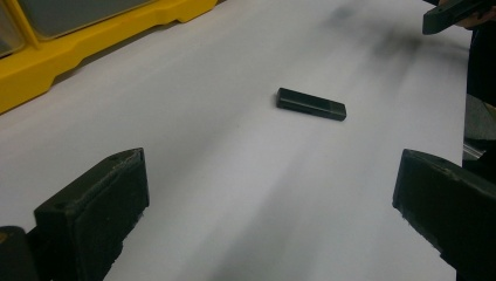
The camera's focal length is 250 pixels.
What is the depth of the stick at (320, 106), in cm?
21.5
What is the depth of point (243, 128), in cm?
19.5
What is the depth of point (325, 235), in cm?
15.5
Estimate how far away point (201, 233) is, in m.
0.14
